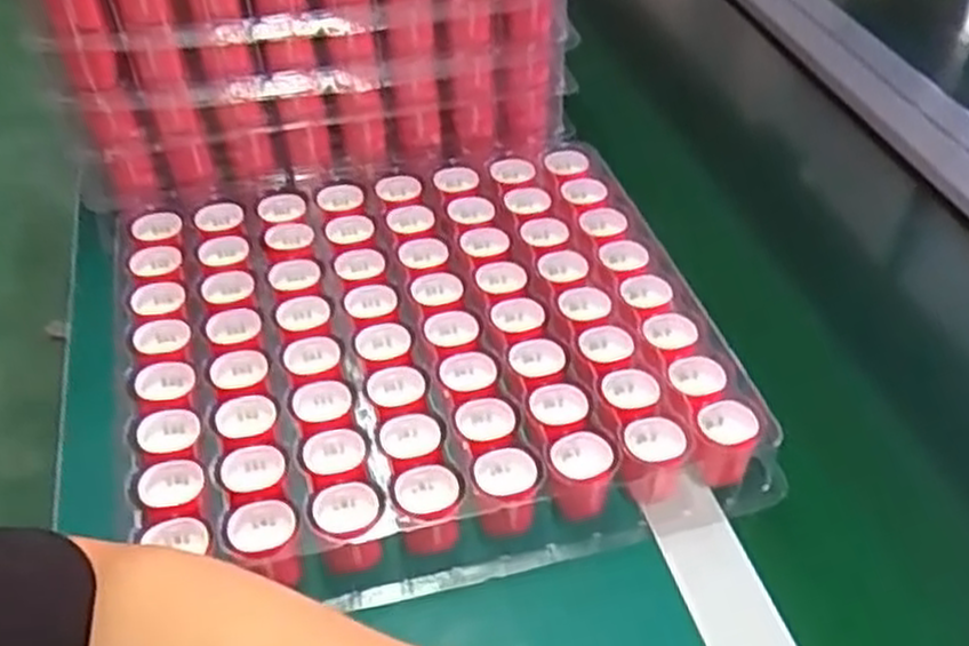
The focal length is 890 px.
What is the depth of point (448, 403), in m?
0.507
